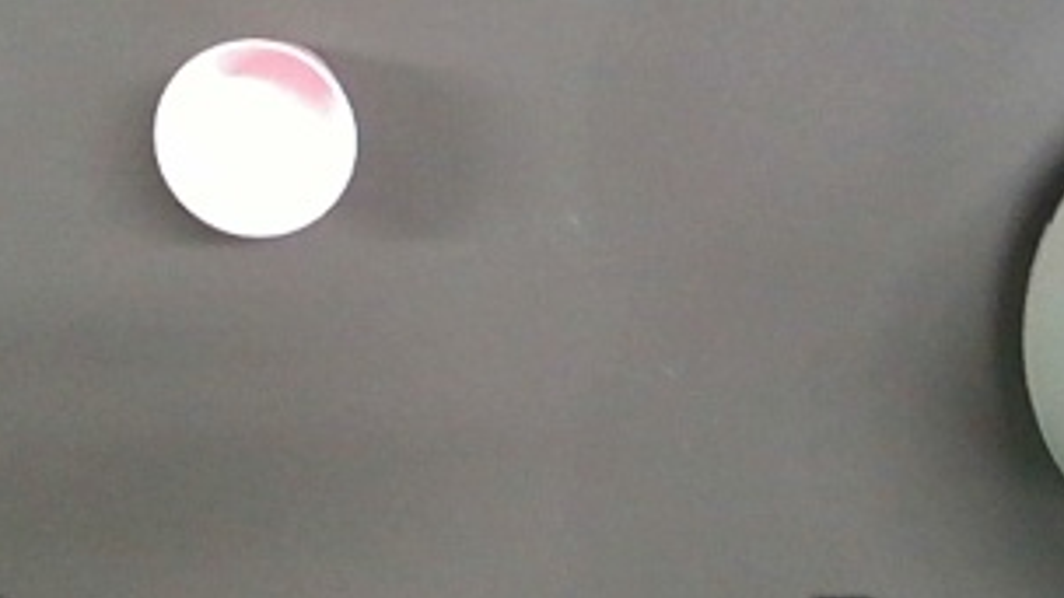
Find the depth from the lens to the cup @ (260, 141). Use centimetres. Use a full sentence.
The camera is separated from the cup @ (260, 141) by 53 cm.

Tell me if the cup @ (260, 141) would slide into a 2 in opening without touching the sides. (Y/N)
N.

